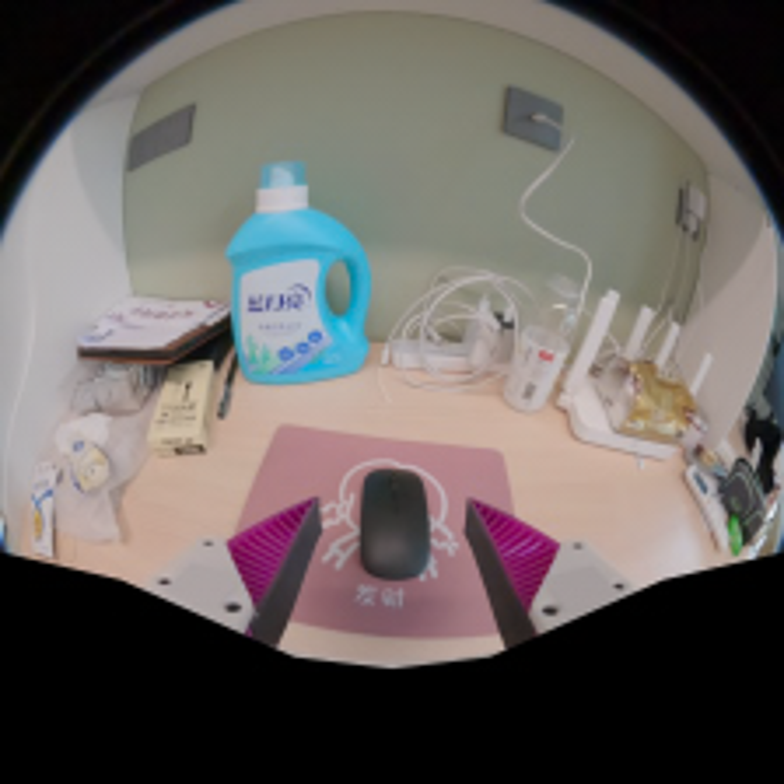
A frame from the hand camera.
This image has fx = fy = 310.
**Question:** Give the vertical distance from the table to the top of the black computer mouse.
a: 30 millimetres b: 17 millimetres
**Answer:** a: 30 millimetres

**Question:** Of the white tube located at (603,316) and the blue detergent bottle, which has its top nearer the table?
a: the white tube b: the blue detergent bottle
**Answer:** a: the white tube

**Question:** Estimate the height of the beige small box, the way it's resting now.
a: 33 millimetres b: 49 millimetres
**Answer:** a: 33 millimetres

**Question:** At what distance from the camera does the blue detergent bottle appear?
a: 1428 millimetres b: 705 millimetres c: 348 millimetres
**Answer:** c: 348 millimetres

